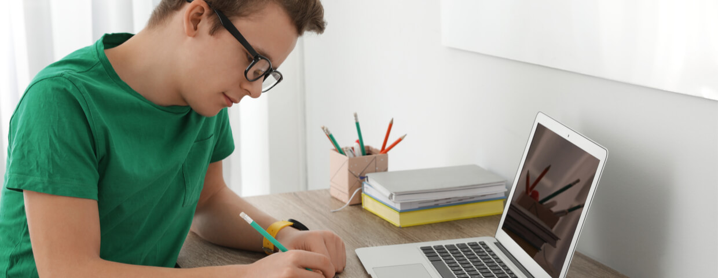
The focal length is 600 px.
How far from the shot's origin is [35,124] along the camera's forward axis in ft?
2.45

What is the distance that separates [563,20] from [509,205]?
1.07 ft

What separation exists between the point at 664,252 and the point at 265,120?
166 centimetres

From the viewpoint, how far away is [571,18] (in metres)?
0.99

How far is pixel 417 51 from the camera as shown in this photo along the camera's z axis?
4.99 feet

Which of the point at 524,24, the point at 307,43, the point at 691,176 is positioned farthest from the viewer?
the point at 307,43

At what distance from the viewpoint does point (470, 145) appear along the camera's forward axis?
1.33 meters

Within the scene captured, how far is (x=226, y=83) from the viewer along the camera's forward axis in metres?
0.86

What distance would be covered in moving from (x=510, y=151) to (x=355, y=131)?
79 centimetres

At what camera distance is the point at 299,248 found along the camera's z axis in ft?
3.23

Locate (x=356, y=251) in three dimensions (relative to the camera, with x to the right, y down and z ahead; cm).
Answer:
(0, 19, 100)

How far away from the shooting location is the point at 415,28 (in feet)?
4.98

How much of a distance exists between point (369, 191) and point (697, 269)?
0.61m

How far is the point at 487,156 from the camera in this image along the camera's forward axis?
4.17ft

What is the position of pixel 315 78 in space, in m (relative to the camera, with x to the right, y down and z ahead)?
(-0.16, -0.22, 2.22)

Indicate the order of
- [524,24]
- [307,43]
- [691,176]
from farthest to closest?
[307,43], [524,24], [691,176]

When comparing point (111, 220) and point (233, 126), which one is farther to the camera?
point (233, 126)

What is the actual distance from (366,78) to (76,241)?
1183 millimetres

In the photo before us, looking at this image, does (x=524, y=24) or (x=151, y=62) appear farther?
(x=524, y=24)

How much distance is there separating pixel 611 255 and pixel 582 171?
8.6 inches

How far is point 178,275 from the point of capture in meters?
0.80

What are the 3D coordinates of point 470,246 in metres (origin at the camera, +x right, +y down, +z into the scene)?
(0.19, 0.18, 1.01)
